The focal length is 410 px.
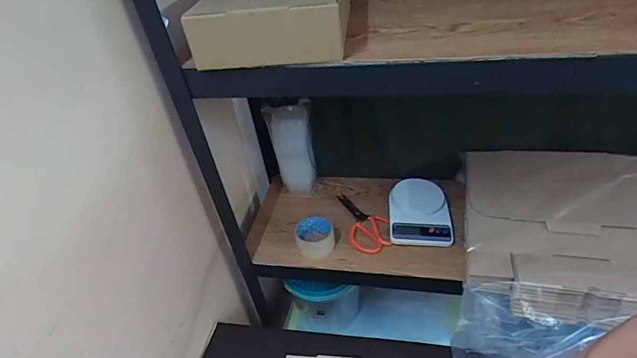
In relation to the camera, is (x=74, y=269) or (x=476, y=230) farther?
(x=476, y=230)

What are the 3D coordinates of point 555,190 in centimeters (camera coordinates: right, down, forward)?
(45.5, 2.2, 78.1)

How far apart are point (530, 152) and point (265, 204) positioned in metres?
0.611

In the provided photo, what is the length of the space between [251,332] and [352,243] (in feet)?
0.899

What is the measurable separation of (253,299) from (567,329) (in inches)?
24.47

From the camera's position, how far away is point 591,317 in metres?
0.631

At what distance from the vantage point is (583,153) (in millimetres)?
827

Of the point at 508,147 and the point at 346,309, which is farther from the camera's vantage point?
the point at 346,309

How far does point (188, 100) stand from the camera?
0.631 meters

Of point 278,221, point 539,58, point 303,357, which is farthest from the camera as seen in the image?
point 278,221

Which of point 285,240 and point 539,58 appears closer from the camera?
point 539,58

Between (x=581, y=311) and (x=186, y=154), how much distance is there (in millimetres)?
695

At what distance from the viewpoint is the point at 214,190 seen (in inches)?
30.02

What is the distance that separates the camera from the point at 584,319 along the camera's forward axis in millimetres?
634

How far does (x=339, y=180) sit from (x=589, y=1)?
0.625 m

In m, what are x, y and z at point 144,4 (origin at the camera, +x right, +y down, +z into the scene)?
(-0.234, -0.235, 0.547)

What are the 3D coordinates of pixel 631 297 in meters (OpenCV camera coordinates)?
(0.462, 0.175, 0.600)

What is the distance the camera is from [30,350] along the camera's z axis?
43.8cm

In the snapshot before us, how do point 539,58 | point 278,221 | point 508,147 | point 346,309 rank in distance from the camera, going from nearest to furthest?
point 539,58 < point 508,147 < point 278,221 < point 346,309

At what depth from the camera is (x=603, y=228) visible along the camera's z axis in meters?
0.700

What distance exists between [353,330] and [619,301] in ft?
2.174

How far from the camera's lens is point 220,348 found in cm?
75.6

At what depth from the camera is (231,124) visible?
949 mm
